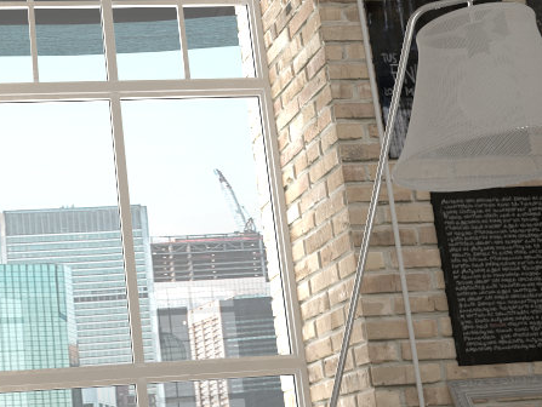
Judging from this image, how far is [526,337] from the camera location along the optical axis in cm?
428

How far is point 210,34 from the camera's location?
505 centimetres

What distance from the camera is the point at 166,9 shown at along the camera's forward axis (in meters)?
5.02

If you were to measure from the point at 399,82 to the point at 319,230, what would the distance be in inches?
79.1

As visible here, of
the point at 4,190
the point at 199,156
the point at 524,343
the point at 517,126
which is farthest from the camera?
the point at 199,156

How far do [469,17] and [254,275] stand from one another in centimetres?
251

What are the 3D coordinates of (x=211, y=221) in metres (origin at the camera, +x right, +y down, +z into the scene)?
(-0.26, 0.08, 4.80)

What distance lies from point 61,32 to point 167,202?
92 centimetres

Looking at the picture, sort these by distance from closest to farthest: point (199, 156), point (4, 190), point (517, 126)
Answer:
point (517, 126) < point (4, 190) < point (199, 156)

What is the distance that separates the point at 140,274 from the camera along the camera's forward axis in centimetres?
463

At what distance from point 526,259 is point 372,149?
713 mm

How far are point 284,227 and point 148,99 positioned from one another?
32.7 inches

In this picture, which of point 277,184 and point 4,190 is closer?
point 4,190

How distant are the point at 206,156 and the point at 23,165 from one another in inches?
32.4

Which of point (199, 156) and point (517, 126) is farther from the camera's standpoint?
point (199, 156)

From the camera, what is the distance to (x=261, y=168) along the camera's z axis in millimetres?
4938

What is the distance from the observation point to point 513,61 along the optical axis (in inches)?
93.3

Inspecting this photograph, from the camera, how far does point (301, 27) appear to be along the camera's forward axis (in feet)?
15.2

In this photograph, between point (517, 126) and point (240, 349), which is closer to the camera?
point (517, 126)

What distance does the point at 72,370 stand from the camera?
14.5 ft

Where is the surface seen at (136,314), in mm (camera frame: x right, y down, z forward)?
(-566, 471, 4558)

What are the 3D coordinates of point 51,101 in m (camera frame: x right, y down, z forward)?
(-0.97, -0.46, 4.72)

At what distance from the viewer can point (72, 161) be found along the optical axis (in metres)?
4.68
